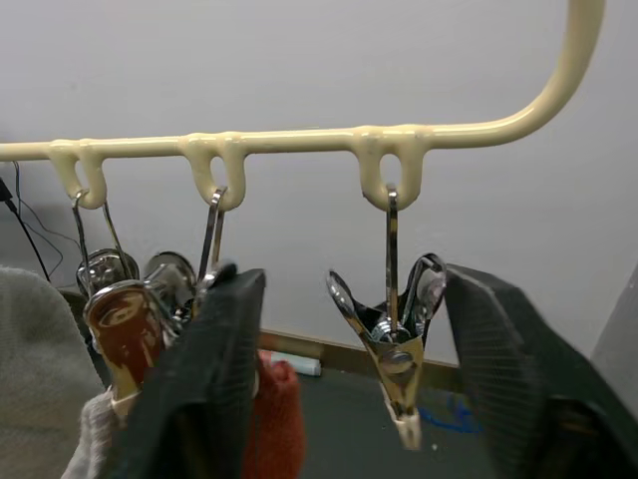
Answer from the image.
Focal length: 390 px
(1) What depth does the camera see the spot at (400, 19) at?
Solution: 692 millimeters
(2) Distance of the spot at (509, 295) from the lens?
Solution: 79 millimeters
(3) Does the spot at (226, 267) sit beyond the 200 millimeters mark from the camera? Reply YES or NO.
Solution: NO
